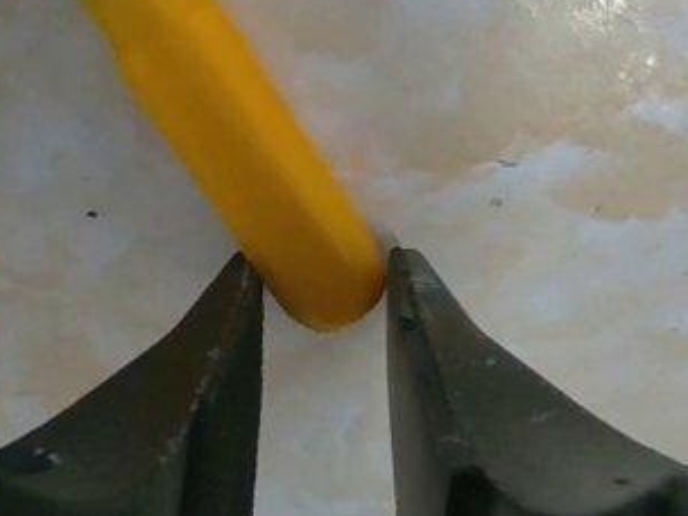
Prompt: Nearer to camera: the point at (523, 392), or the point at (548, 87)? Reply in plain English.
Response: That would be the point at (523, 392).

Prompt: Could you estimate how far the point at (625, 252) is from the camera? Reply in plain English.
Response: That's 5.9 inches.

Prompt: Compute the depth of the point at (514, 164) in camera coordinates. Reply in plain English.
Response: 5.7 inches or so.

